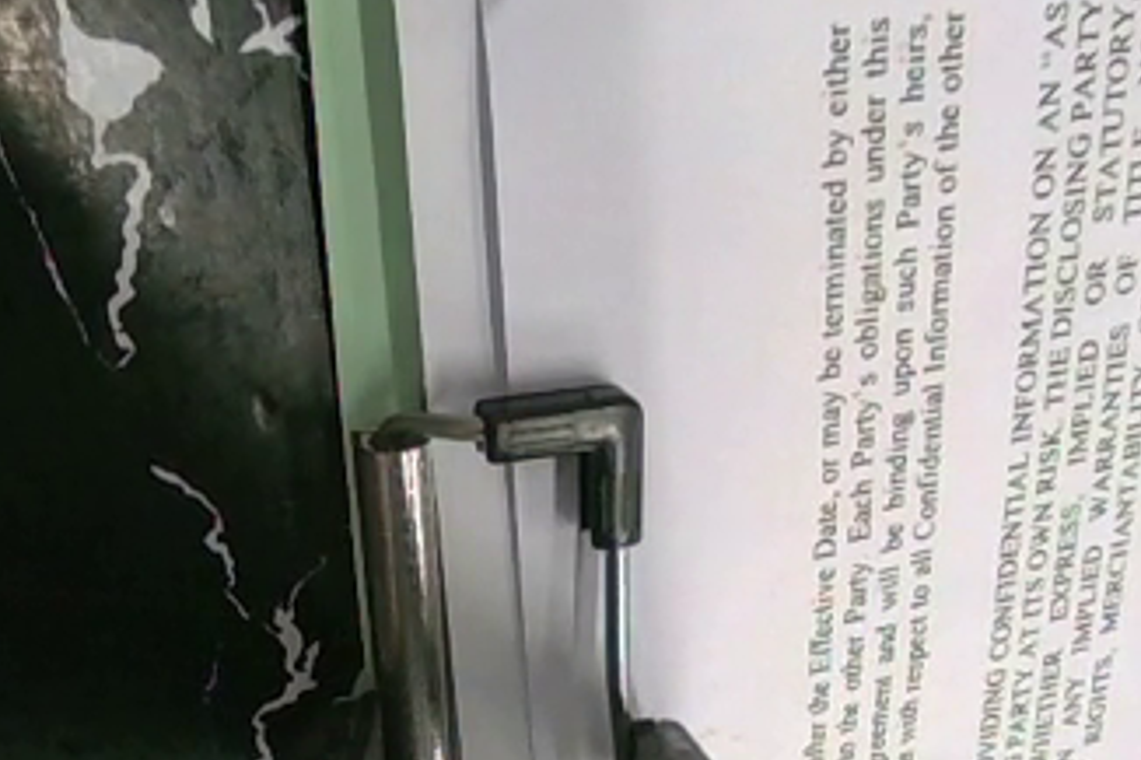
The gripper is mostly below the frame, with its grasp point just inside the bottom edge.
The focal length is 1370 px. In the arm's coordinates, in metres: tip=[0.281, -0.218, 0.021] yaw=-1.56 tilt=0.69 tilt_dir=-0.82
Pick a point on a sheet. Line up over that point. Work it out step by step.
Sheet: at (1058, 243)
Where the gripper would land: (515, 742)
Offset right in the image ≈ 0.067 m
Offset up in the image ≈ 0.050 m
Image right, in the arm's axes = (cos(yaw), sin(yaw)) = (cos(-1.56), sin(-1.56)) = (0.011, -1.000)
Image up, in the arm's axes = (-sin(yaw), cos(yaw)) = (1.000, 0.011)
Move = offset right · image right + offset up · image up = 0.067 · (0.011, -1.000) + 0.050 · (1.000, 0.011) = (0.051, -0.066) m
New position = tip + move = (0.281, -0.218) + (0.051, -0.066) = (0.332, -0.284) m
Distance to move = √(0.051² + (-0.066)²) = 0.083 m
Lined up before moving (within 0.02 m)? 0.083 ≥ 0.02, so no
